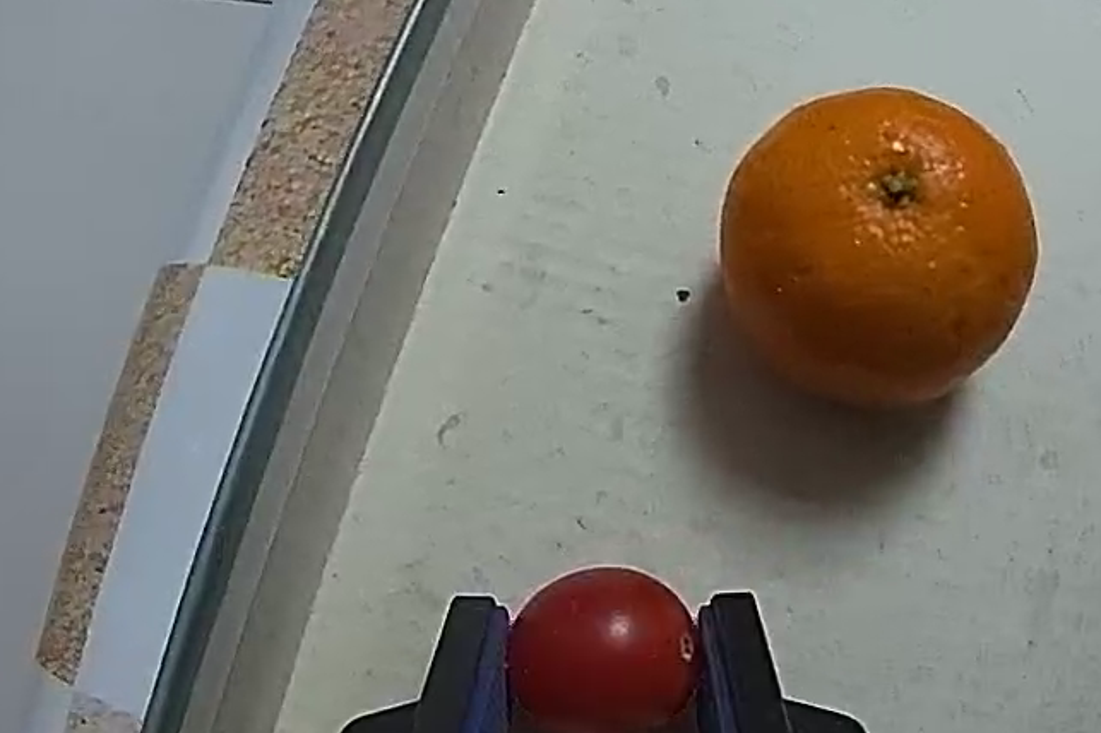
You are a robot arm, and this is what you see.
Set the gripper width for the orange at pixel [875, 225]: how wide is it, in mm? Number only.
Answer: 37
How long would a straight line from the red tomato at pixel [600, 641] to the orange at pixel [875, 225] be, in mm? Number only.
Answer: 54
